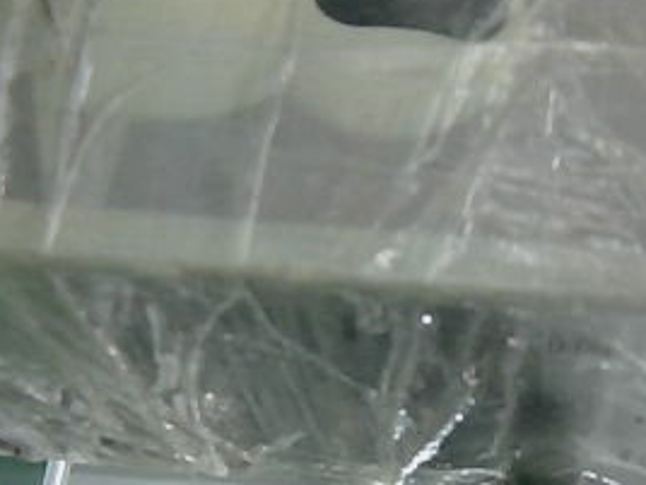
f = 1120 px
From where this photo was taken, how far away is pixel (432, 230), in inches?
5.3 in
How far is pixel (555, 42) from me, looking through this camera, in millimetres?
149 mm
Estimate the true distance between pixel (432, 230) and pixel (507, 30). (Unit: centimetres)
3.3 cm
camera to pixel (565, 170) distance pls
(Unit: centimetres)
13.7 cm
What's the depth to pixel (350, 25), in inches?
6.1 in
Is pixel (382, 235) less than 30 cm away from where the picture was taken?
Yes
